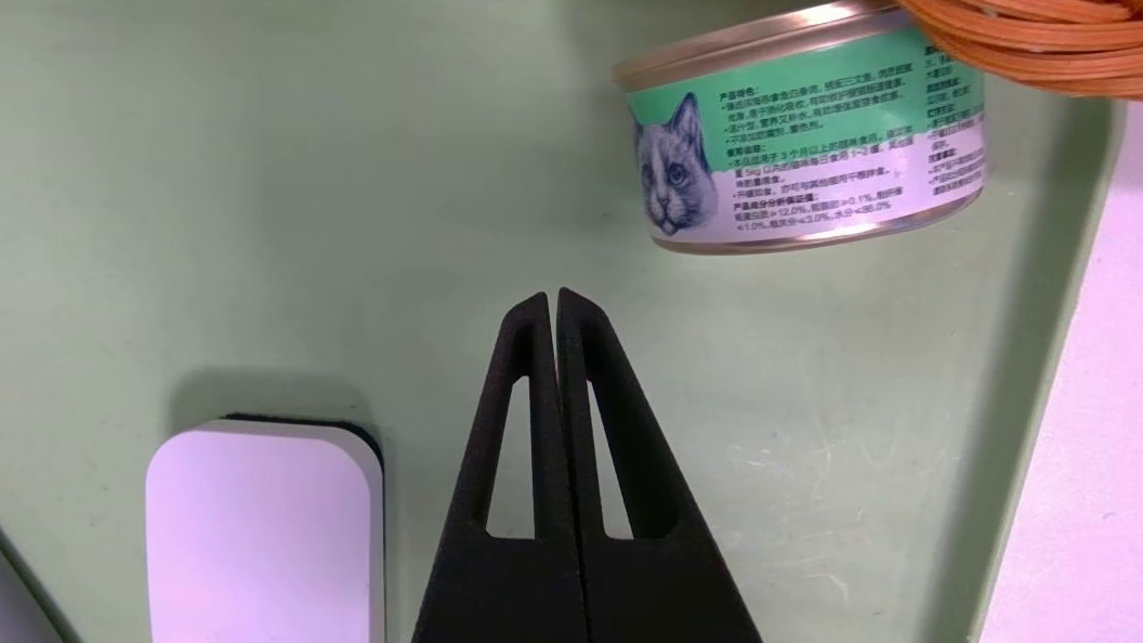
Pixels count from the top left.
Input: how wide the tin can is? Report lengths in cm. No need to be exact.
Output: About 4 cm, judging by the image.
